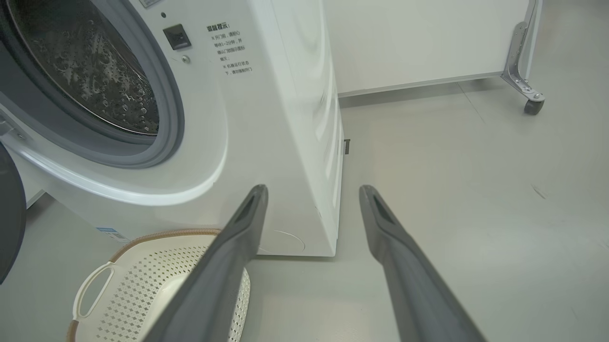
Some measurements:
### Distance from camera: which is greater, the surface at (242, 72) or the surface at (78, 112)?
the surface at (78, 112)

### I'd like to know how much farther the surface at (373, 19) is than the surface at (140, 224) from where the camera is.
22.7 centimeters

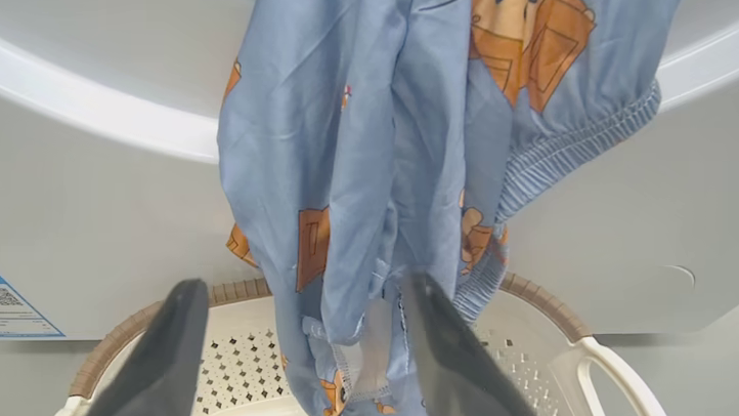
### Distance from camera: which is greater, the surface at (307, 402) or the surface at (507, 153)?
the surface at (307, 402)

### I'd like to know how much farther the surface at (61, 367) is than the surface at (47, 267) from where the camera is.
6.9 centimeters

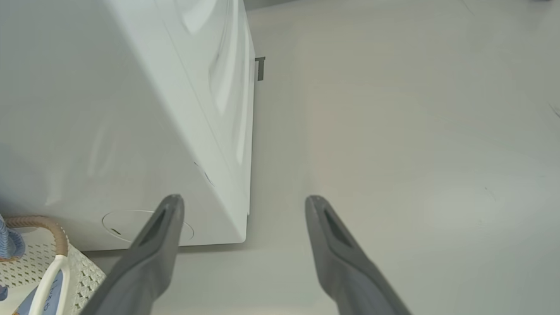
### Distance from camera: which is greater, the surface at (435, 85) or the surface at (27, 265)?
the surface at (435, 85)

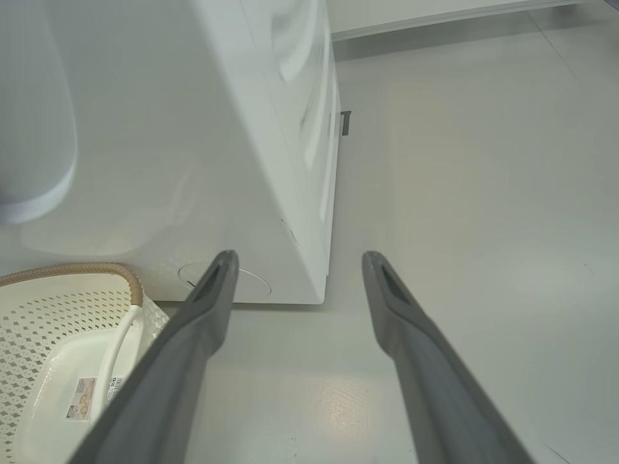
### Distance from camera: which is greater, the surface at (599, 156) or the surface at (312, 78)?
the surface at (599, 156)

